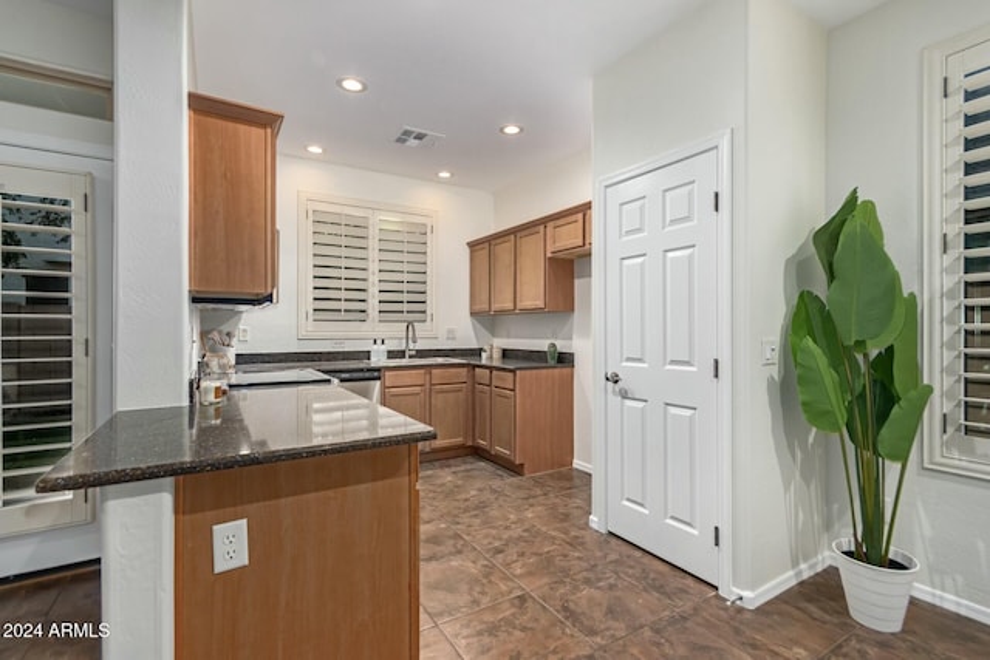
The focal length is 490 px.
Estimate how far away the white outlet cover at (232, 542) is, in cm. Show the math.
Opposite edges: (230, 521), (230, 570)
Actual size ~ 13.7 cm
Size in pixels = 570 - 521 = 49 px
Distance = focal length * actual size / size in pixels = 490 * 13.7 / 49 = 137.0 cm
